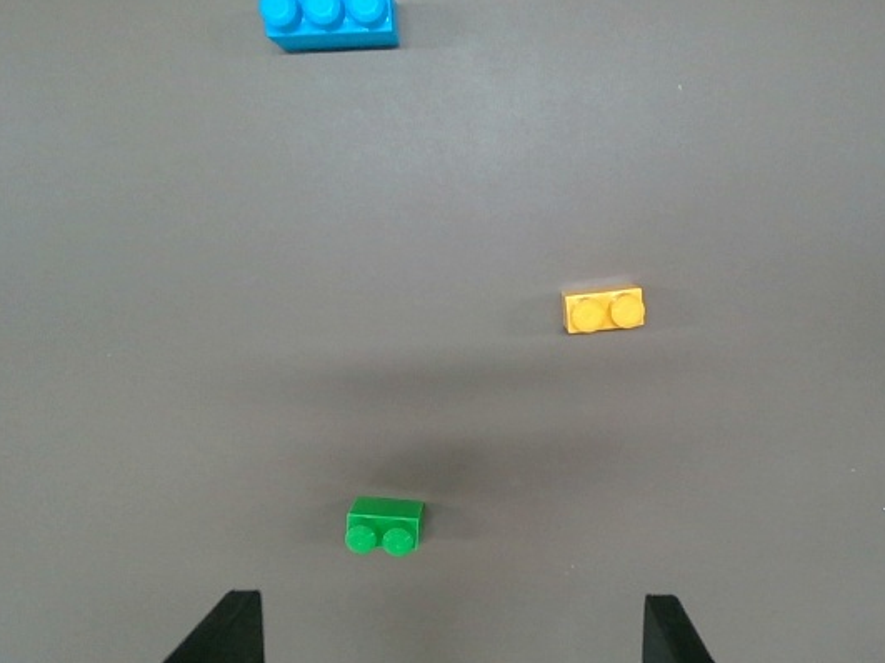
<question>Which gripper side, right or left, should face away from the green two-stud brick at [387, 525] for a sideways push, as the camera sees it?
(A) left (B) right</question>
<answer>B</answer>
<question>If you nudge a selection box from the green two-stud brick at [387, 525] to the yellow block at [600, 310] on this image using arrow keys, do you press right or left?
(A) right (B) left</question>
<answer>A</answer>
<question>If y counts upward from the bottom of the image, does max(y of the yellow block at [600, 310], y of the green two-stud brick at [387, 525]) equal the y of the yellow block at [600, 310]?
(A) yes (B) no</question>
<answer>A</answer>
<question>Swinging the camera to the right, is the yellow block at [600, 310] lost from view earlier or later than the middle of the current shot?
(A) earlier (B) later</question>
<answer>B</answer>
